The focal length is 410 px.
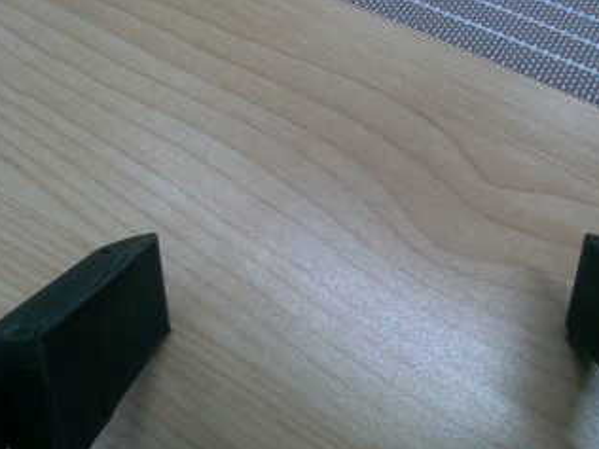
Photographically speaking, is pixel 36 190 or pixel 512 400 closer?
pixel 512 400

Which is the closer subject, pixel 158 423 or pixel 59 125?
pixel 158 423

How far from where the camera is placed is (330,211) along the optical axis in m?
0.109

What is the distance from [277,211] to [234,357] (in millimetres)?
38

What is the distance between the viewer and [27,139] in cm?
12.7

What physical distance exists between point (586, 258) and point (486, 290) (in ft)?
0.085

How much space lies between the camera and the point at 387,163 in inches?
4.52

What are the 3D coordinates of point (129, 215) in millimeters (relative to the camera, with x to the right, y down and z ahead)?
(-45, -3, 113)

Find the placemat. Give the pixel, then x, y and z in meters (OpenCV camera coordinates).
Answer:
[592, 44], at (0.098, -0.060, 0.130)

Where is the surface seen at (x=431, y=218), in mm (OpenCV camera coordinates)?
(35, -2, 106)

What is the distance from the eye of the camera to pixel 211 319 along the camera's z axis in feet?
0.325

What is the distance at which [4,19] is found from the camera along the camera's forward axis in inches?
6.00

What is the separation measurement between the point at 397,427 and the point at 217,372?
0.041 m

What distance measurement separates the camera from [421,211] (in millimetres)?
107

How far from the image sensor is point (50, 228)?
0.113 metres

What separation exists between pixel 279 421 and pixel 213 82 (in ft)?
0.330

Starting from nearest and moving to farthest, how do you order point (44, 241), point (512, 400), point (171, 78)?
point (512, 400) → point (44, 241) → point (171, 78)

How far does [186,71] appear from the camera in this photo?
0.136 m
